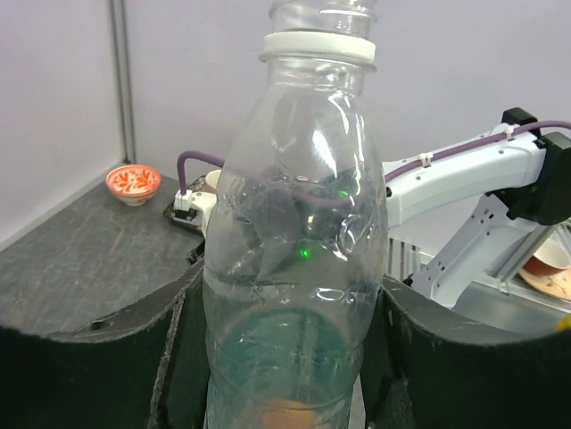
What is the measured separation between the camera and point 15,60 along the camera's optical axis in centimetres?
59.3

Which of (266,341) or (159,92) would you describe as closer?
(266,341)

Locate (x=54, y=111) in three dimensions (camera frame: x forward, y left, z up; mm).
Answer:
(696, 476, 210)

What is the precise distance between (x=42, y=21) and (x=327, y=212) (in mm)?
779

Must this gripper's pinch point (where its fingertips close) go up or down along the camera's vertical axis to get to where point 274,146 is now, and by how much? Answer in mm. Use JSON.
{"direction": "up", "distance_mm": 36}

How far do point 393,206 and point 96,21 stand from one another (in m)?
0.75

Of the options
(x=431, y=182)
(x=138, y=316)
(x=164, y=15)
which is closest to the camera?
(x=138, y=316)

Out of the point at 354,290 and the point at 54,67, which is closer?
the point at 354,290

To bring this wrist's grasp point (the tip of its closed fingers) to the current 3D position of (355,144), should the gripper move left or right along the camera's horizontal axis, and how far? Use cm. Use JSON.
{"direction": "right", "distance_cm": 1.8}

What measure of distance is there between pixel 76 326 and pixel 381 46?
2.385ft

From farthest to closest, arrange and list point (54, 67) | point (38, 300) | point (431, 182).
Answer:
point (54, 67)
point (38, 300)
point (431, 182)

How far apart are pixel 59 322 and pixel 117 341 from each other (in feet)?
2.03

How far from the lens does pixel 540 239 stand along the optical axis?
76.1cm

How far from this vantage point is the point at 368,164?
0.09 meters

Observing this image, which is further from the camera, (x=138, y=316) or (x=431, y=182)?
(x=431, y=182)

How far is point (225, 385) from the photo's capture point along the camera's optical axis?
0.311 ft

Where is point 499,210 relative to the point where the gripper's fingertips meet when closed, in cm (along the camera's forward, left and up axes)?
(28.2, -26.1, 2.5)

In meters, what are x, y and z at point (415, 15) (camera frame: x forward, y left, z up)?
(0.618, -0.223, 0.357)

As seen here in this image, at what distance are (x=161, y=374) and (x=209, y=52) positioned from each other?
2.615 feet

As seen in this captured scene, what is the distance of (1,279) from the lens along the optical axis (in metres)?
0.59

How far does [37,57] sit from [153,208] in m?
0.35

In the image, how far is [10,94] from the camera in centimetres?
60.0

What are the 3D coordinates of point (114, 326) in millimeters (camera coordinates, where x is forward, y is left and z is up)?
(75, 38, -24)

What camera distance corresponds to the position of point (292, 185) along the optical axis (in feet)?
0.28

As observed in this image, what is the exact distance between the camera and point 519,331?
74.1 centimetres

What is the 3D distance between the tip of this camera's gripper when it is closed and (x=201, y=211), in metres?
0.28

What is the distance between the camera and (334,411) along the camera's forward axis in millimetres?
94
